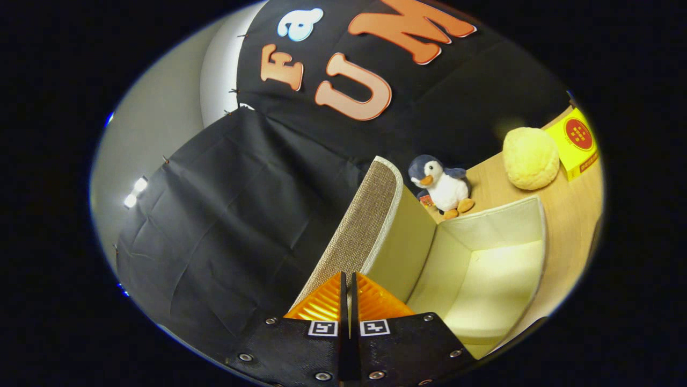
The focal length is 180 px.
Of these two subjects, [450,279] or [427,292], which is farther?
[450,279]

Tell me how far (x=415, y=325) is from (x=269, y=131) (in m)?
1.189

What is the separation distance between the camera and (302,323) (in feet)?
0.206

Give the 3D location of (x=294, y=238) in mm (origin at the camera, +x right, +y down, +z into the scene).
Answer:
(-258, 208, 802)

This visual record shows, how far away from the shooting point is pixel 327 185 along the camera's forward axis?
3.175 feet

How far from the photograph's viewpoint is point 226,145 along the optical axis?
2.811 feet

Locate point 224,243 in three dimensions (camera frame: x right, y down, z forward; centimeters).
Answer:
(-59.5, 23.4, 67.0)

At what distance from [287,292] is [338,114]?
0.971m

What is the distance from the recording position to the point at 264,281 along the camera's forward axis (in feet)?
2.187

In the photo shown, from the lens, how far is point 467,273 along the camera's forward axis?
0.273m

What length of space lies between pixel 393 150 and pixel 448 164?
26.4 cm

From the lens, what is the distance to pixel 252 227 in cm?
75.3

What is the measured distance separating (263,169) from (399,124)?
73.9cm

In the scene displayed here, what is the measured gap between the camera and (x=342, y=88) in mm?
562

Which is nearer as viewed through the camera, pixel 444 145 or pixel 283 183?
pixel 444 145

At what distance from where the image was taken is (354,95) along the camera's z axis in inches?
22.76

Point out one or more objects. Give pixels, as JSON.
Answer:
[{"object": "pale grey wall", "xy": [161, 123]}, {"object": "light wooden bench", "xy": [569, 215]}]

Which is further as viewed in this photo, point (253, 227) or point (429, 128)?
point (253, 227)
